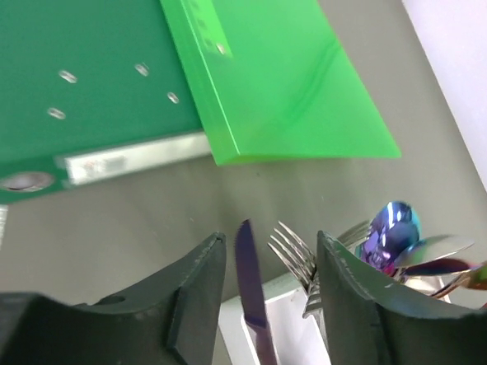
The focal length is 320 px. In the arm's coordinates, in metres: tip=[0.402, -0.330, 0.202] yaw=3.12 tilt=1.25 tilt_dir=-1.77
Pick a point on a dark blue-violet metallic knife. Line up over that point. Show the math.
Dark blue-violet metallic knife: pixel (266, 352)
Spot straight below the gripper: (183, 275)
Gap right in the image ≈ 0.051 m
Gap up in the image ≈ -0.062 m
Image right, in the arm's axes = (cos(yaw), sin(yaw)) = (cos(3.12), sin(3.12)) = (-1.000, 0.022)
Image up, in the arm's axes = (-sin(yaw), cos(yaw)) = (-0.022, -1.000)
Move = gap right · image right + gap up · image up = 0.051 · (-1.000, 0.022) + (-0.062) · (-0.022, -1.000) = (-0.050, 0.063) m
Goal = tip + move = (0.402, -0.330) + (-0.050, 0.063) = (0.352, -0.267) m
Distance to move = √((-0.050)² + 0.063²) = 0.080 m
Lined up to begin with (within 0.02 m)? 0.080 ≥ 0.02, so no
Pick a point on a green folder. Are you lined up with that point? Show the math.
Green folder: pixel (278, 91)
Spot straight below the gripper: (183, 275)
Gap right in the image ≈ 0.055 m
Gap up in the image ≈ 0.163 m
Image right, in the arm's axes = (cos(yaw), sin(yaw)) = (cos(3.12), sin(3.12)) = (-1.000, 0.022)
Image up, in the arm's axes = (-sin(yaw), cos(yaw)) = (-0.022, -1.000)
Move = gap right · image right + gap up · image up = 0.055 · (-1.000, 0.022) + 0.163 · (-0.022, -1.000) = (-0.059, -0.162) m
Goal = tip + move = (0.402, -0.330) + (-0.059, -0.162) = (0.343, -0.492) m
Distance to move = √((-0.059)² + (-0.162)²) = 0.172 m
Lined up (within 0.02 m)? 0.172 ≥ 0.02, so no
